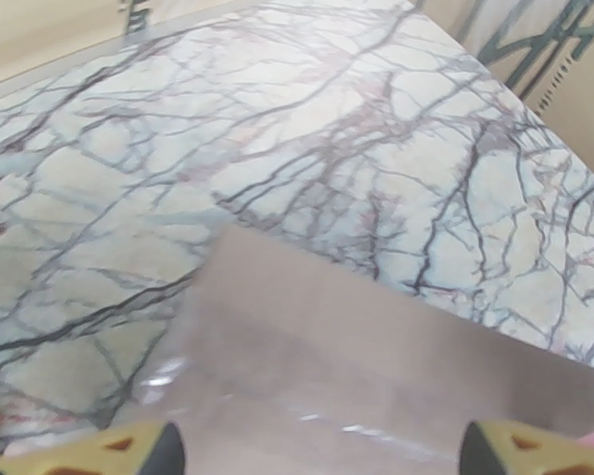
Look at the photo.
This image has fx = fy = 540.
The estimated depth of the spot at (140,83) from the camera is 18.1 in.
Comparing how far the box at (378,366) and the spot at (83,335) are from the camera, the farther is the spot at (83,335).
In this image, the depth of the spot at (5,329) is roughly 12.5 in.
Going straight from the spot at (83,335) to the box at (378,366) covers 8.6 in.
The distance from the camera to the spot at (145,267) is 14.8 in.
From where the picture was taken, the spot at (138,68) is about 18.5 in away.
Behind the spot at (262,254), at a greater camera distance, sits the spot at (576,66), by 15.1 in.
